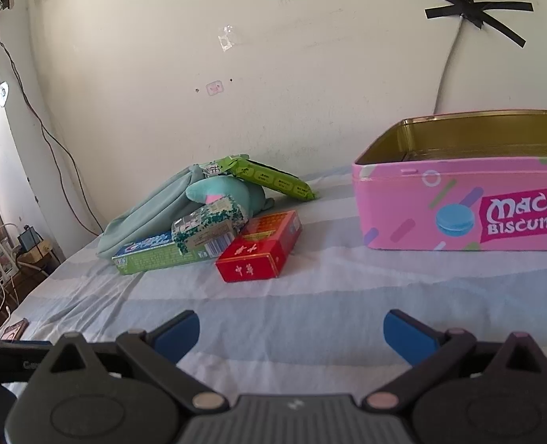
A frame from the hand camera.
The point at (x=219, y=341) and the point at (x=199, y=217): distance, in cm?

about 14.2 cm

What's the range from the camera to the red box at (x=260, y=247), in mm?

about 258 mm

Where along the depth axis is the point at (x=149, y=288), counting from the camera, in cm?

about 31.2 cm

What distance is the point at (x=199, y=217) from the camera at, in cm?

about 30.1 cm

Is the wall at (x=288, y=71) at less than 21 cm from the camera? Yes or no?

no

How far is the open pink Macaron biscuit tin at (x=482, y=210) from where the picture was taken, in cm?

about 16.8 cm

